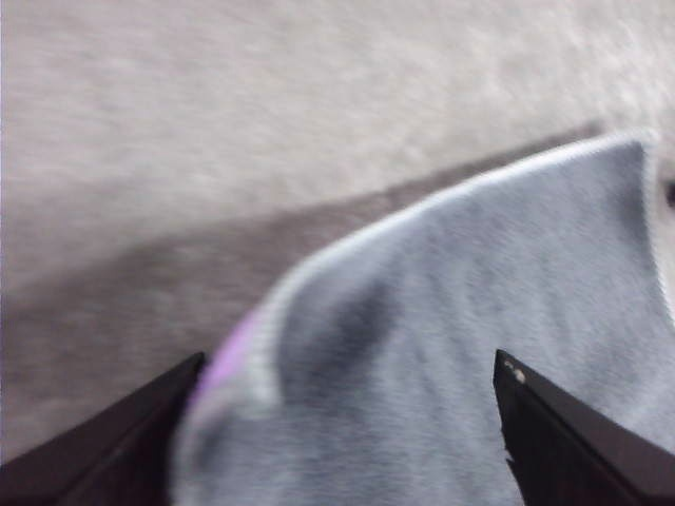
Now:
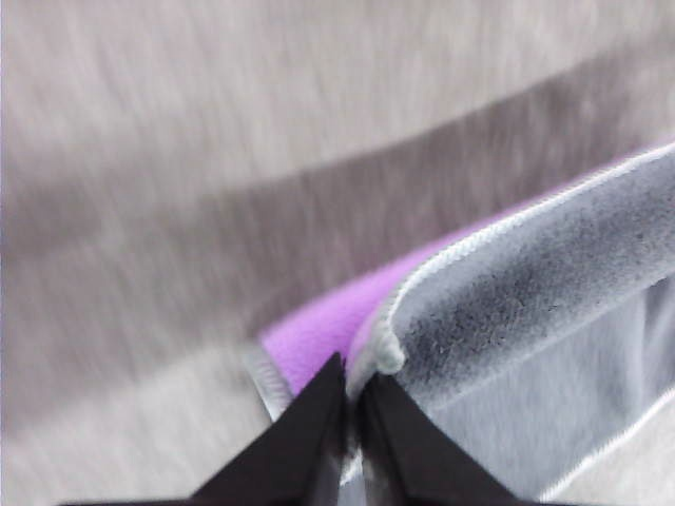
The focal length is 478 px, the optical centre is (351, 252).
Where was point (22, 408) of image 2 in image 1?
out of view
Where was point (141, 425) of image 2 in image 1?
out of view
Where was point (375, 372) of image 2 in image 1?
on the gripper
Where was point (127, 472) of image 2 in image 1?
out of view
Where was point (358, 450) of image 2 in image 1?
on the gripper
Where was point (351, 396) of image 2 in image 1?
on the gripper
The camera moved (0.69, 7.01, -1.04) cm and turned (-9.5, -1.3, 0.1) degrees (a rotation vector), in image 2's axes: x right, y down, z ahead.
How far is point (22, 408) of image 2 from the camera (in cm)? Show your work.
Match in image 1: out of view, so can't triangulate
Depth by eye ~ 12.5 cm
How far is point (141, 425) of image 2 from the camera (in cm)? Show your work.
Match in image 1: out of view, so can't triangulate
Depth by eye ~ 13.8 cm
